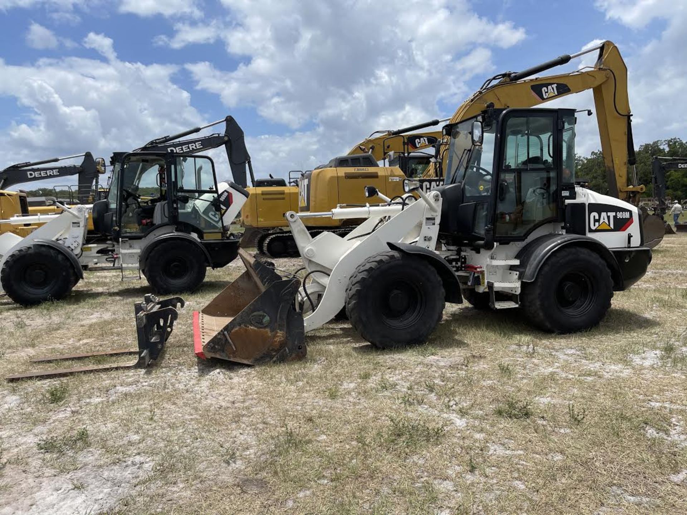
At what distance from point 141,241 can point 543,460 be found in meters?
8.25

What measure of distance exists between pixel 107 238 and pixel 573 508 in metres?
9.24

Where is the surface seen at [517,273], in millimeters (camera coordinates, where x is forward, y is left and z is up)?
(5684, -1909, -171)

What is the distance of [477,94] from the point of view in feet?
30.2

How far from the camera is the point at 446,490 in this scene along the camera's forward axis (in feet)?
8.95

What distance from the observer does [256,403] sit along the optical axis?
3.93 m

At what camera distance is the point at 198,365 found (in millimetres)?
4887

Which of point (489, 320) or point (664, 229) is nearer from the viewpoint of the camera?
point (489, 320)

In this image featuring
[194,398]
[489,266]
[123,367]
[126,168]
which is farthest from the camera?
[126,168]

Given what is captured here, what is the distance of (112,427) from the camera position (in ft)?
11.7

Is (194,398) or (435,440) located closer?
(435,440)

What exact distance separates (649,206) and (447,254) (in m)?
20.2

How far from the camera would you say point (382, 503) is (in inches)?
103

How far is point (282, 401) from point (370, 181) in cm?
982

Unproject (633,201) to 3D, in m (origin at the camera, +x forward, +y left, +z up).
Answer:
(10.83, -6.08, 1.17)

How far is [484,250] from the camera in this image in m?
5.91

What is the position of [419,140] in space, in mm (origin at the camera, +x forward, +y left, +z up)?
(16797, -2470, 3795)

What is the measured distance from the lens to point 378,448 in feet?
10.4

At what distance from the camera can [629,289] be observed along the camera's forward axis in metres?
8.23

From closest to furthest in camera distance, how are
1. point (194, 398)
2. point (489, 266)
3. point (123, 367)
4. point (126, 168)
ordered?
point (194, 398), point (123, 367), point (489, 266), point (126, 168)

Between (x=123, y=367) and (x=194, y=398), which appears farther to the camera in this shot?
(x=123, y=367)

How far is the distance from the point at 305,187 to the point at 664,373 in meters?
10.7

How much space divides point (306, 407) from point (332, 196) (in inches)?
374
